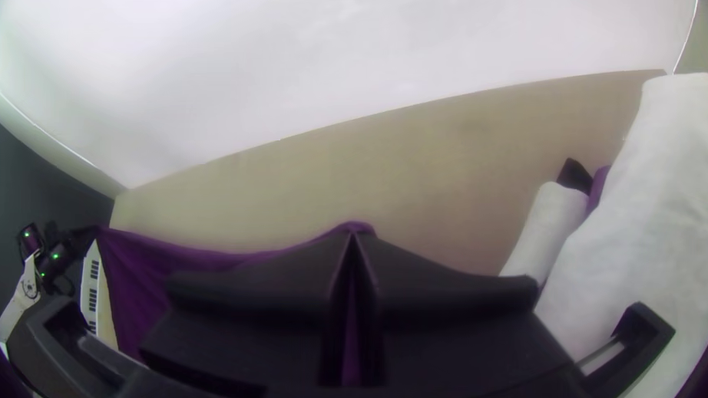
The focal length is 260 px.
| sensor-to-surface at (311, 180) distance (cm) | 27 |
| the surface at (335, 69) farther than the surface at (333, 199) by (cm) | 7 |
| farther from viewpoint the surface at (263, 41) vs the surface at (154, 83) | surface at (154, 83) |
